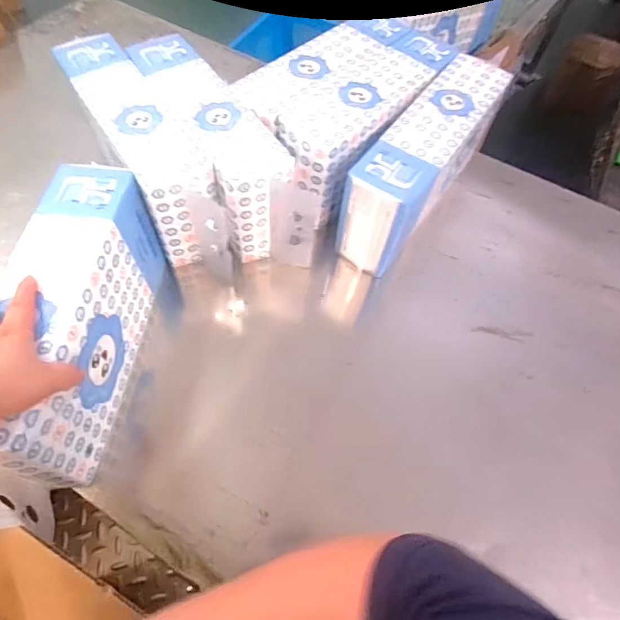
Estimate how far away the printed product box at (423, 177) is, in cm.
61.0
